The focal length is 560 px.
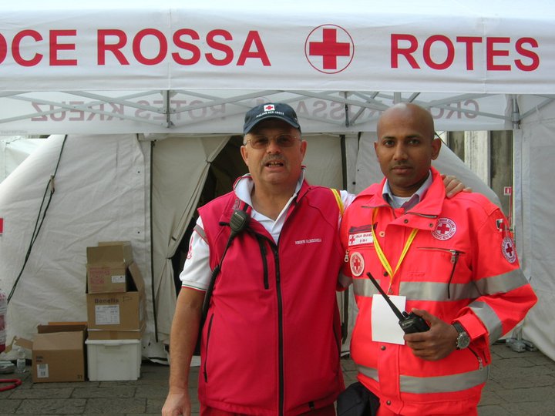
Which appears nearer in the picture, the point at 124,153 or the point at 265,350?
the point at 265,350

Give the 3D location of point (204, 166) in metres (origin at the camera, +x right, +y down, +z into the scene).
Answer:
(-0.71, -0.41, 5.50)

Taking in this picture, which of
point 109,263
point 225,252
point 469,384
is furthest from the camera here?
point 109,263

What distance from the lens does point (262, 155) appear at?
2.10m

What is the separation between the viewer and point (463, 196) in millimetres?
1811

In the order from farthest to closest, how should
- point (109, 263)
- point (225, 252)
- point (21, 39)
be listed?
point (109, 263), point (21, 39), point (225, 252)

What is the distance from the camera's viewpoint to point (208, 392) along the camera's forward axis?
2018 millimetres

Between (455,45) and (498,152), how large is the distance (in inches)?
316

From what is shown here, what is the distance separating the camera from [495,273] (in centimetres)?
169

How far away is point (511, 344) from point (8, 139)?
9947mm

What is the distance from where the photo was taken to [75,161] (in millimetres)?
5477

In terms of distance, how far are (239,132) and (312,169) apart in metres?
0.85

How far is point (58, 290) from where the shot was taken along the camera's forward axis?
5488mm

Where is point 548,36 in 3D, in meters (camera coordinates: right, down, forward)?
(1.46, -0.92, 3.03)

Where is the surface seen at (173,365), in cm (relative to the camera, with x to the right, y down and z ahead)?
(-39, 59, 210)

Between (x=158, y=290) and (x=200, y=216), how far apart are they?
3.63 m

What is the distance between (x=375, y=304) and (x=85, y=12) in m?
2.13

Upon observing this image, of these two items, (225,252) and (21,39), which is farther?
(21,39)

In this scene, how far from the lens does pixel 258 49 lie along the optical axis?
9.57 feet

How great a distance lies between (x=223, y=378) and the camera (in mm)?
1978

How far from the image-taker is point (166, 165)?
18.1ft

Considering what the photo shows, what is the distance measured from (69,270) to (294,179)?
4017 mm

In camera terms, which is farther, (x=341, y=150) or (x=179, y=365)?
(x=341, y=150)
